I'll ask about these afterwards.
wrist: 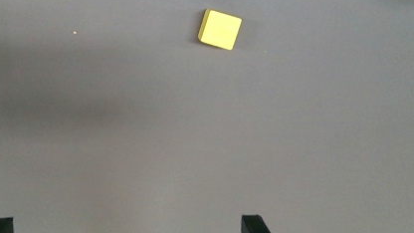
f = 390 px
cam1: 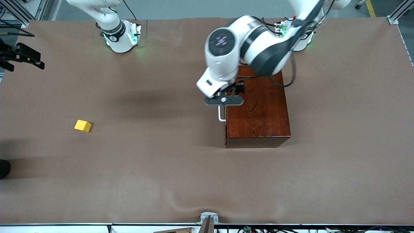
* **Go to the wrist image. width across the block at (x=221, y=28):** 58 millimetres
